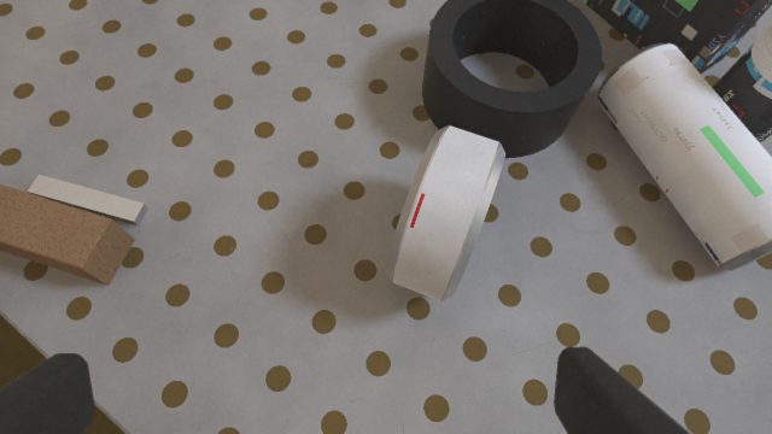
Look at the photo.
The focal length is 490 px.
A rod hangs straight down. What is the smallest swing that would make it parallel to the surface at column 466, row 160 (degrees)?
81
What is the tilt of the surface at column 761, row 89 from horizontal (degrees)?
90
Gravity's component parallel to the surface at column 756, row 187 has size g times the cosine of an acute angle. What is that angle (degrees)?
72
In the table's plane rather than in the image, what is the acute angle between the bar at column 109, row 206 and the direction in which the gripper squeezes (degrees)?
17
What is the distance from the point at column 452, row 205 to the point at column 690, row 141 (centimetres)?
16
